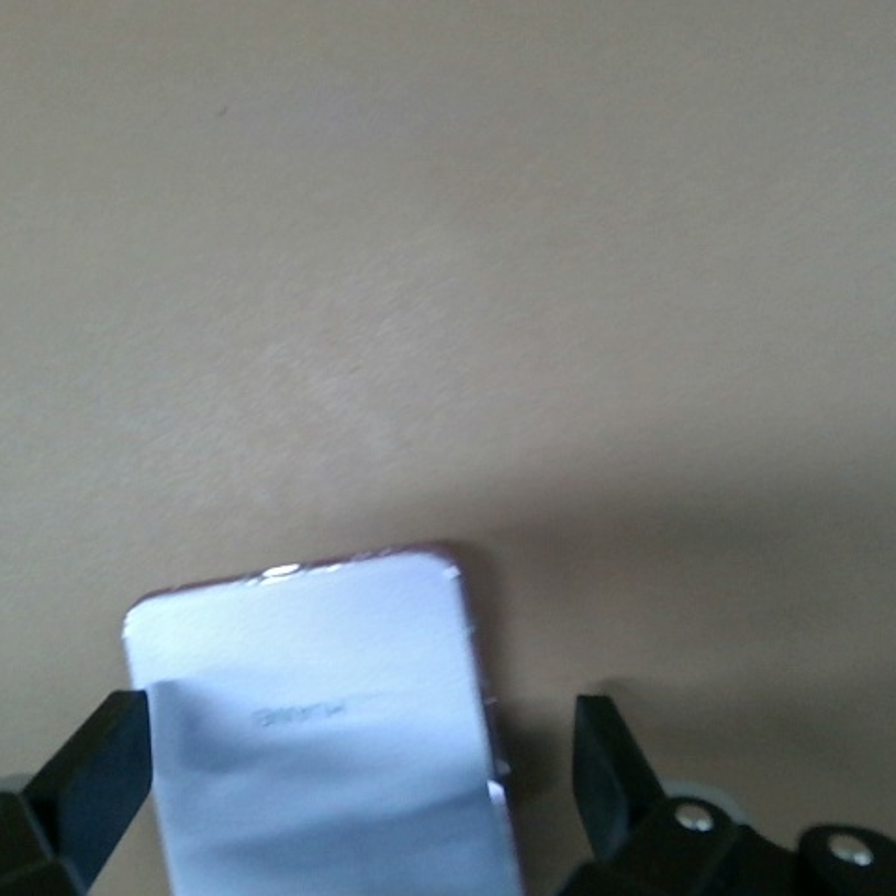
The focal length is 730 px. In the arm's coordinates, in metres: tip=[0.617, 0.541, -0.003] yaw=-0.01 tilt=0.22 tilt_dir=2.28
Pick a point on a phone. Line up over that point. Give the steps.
Phone: at (322, 717)
Spot straight below the gripper: (369, 713)
Error right in the picture ≈ -0.008 m
Error up in the picture ≈ 0.003 m
Picture right, in the arm's axes = (cos(yaw), sin(yaw)) = (cos(-0.01), sin(-0.01)) = (1.000, -0.010)
Picture up, in the arm's axes = (-sin(yaw), cos(yaw)) = (0.010, 1.000)
Move = error right * picture right + error up * picture up = -0.008 * (1.000, -0.010) + 0.003 * (0.010, 1.000) = (-0.008, 0.003) m
Target = tip + move = (0.617, 0.541) + (-0.008, 0.003) = (0.609, 0.544) m
Distance to move = sqrt((-0.008)^2 + 0.003^2) = 0.009 m
Lined up before the move (within 0.02 m)? 0.009 < 0.02, so yes
